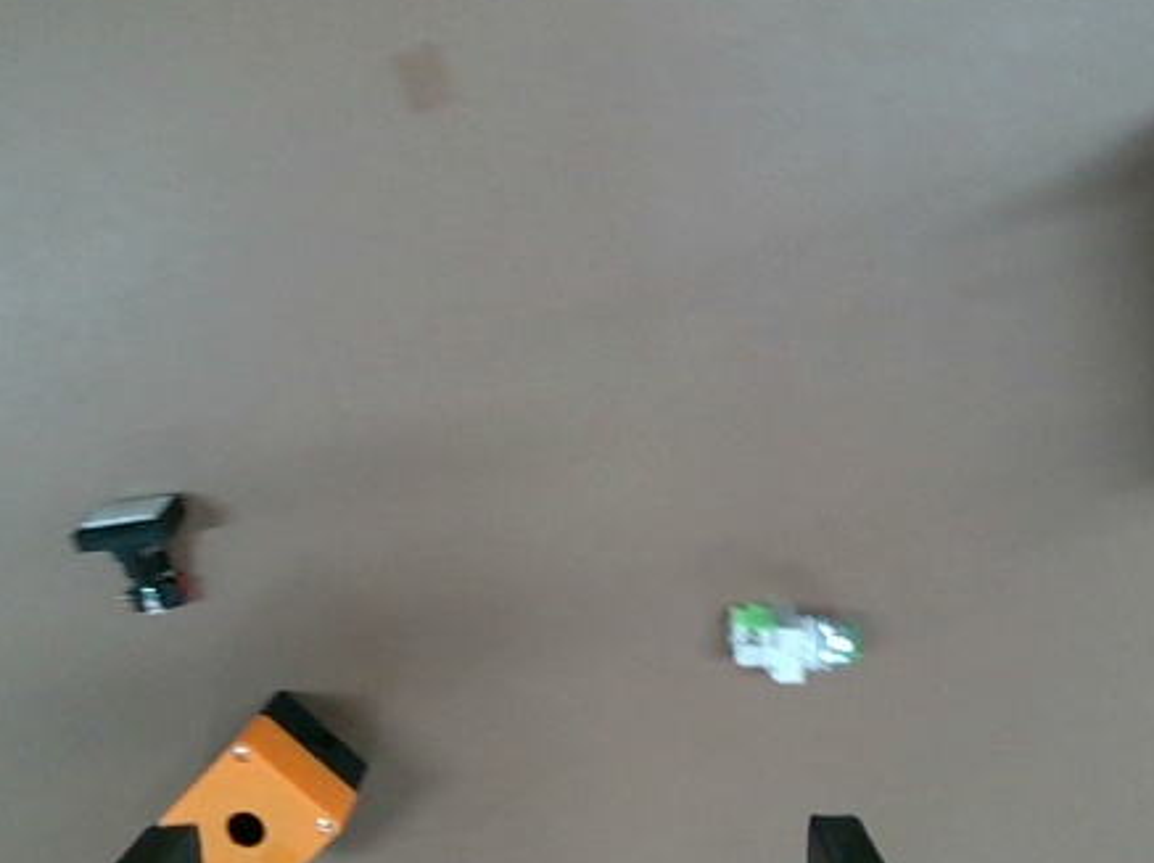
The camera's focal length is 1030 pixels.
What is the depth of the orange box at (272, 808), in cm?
54.5
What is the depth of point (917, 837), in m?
0.59
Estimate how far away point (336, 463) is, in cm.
55.5
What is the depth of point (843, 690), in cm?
57.3
